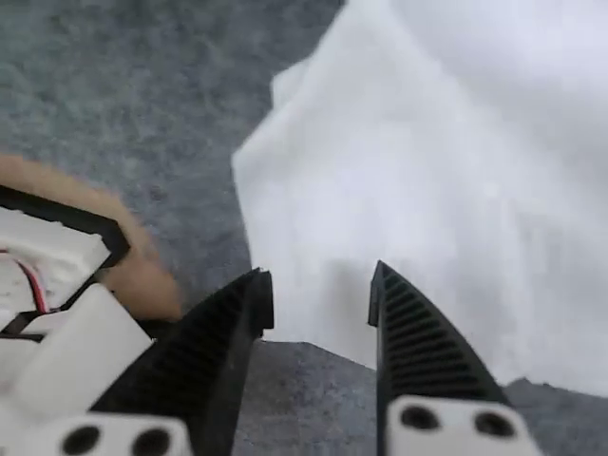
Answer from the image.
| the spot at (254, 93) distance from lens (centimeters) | 13.3 |
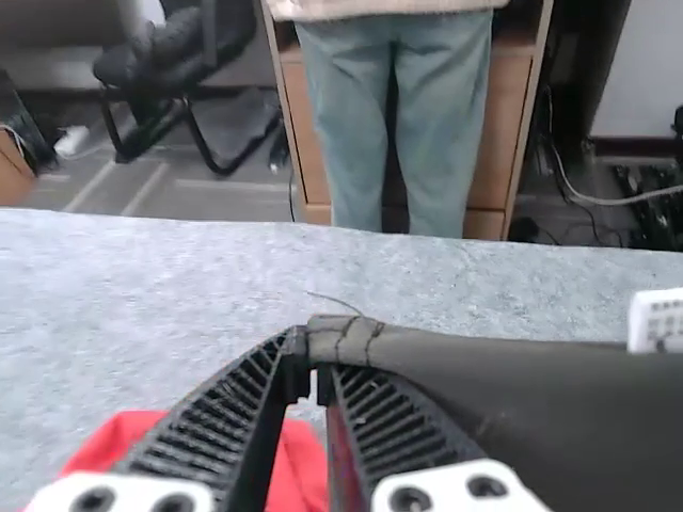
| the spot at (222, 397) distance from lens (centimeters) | 9.7 |
